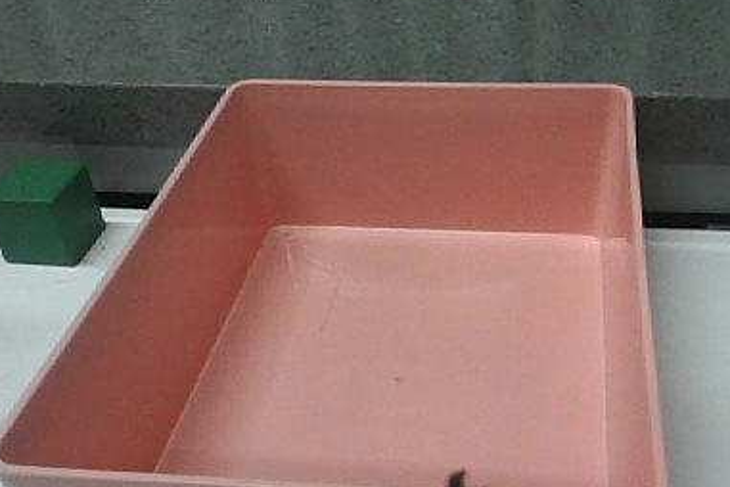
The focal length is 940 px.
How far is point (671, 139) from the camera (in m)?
0.573
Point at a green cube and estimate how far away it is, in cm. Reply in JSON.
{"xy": [43, 213], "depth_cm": 58.5}
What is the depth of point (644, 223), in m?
0.628
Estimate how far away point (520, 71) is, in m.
0.590
